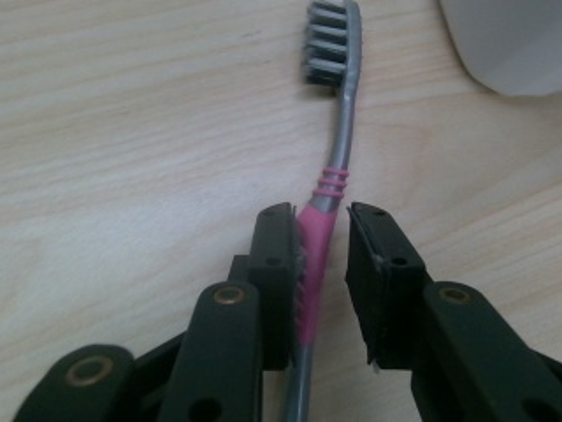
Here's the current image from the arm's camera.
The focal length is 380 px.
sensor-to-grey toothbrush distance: 0.120 m
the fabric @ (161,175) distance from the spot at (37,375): fabric not found
